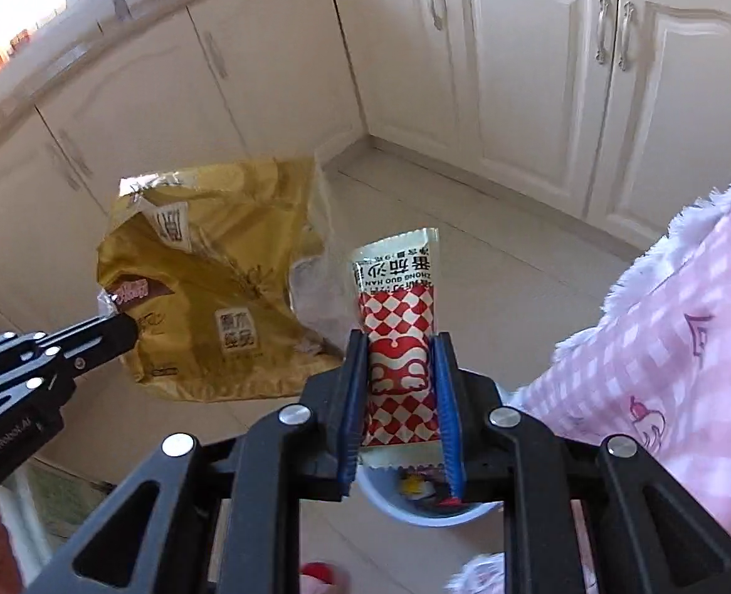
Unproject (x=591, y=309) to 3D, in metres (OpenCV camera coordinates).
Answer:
(0.536, 0.043, 0.816)

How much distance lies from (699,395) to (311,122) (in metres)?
1.193

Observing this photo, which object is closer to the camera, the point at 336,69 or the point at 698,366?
the point at 698,366

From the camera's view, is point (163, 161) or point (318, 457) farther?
point (163, 161)

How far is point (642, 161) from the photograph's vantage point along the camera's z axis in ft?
2.014

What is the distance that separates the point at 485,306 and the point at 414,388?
833mm

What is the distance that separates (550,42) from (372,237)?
0.704 metres

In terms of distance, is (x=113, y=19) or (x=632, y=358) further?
(x=113, y=19)

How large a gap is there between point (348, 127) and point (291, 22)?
43.4 cm

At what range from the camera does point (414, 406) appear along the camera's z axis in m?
0.110

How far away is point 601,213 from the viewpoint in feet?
2.628

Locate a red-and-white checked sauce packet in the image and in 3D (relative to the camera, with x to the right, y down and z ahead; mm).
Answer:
[398,338], at (10, 12, 115)

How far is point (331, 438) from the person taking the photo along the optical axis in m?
0.079

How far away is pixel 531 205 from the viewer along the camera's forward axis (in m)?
0.978

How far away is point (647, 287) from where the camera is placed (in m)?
0.238

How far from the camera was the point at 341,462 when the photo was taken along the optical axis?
7.5cm

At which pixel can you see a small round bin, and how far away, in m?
(429,507), 0.620 m

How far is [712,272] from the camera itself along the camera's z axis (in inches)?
4.72

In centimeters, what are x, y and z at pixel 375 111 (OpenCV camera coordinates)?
(2.4, -60.3, 116.4)
